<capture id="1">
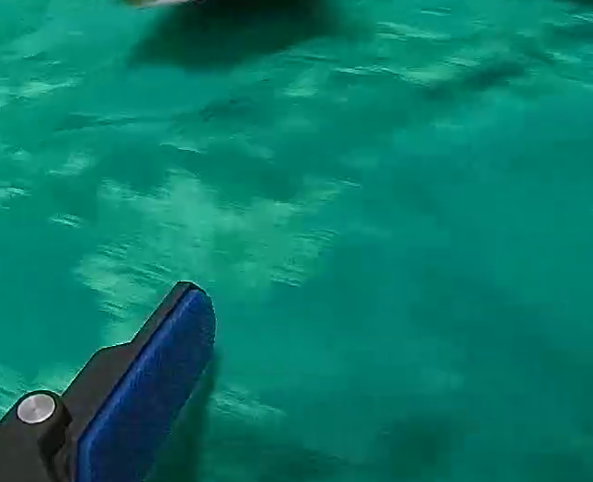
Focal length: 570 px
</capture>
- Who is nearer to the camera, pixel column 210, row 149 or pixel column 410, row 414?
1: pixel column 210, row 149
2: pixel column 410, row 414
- 2
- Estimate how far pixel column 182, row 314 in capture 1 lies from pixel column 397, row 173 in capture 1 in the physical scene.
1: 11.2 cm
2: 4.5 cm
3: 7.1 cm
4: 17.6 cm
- 3
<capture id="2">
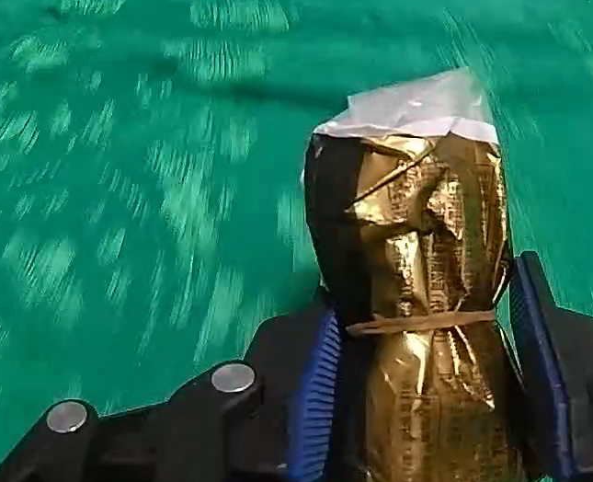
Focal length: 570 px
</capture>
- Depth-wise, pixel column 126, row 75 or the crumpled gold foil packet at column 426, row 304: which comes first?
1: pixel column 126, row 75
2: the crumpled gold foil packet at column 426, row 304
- 2
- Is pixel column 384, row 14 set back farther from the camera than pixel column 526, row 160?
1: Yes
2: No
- 1
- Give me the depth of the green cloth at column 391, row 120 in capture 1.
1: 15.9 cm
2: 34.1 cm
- 1
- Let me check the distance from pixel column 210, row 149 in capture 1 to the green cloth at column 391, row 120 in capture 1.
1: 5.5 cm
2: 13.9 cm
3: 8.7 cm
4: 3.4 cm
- 1
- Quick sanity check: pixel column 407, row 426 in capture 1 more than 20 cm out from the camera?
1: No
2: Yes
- 1
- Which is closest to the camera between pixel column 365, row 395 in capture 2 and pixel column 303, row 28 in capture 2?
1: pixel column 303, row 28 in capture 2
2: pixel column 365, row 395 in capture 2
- 2
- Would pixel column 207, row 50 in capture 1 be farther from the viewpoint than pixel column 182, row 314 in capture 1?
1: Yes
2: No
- 1
